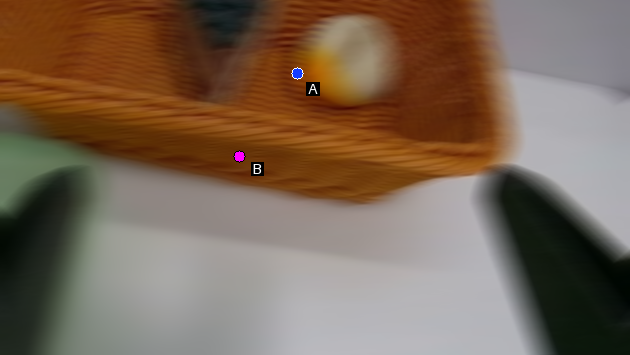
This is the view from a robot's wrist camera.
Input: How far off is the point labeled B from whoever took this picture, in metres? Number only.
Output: 0.292
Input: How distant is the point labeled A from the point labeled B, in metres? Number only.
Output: 0.126
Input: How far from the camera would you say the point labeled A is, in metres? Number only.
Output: 0.397
